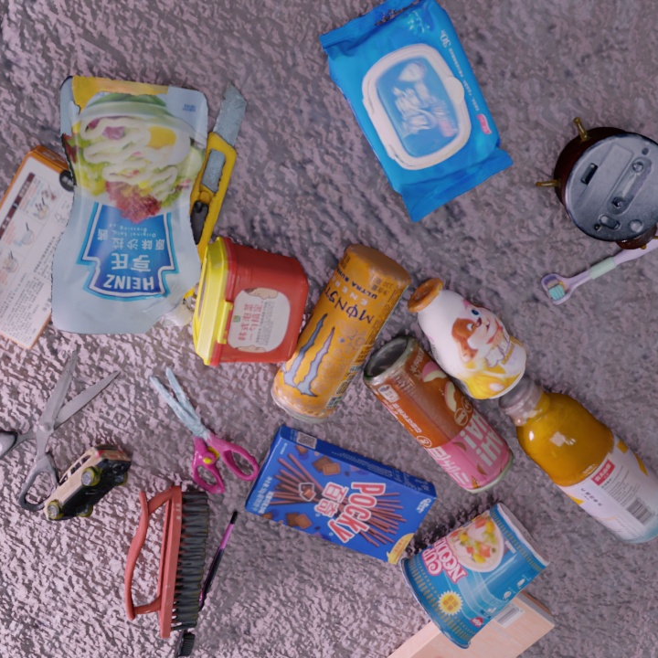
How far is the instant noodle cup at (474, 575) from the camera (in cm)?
77.3
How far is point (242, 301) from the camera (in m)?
0.63
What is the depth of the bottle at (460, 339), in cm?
68.8
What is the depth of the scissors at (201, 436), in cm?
73.9
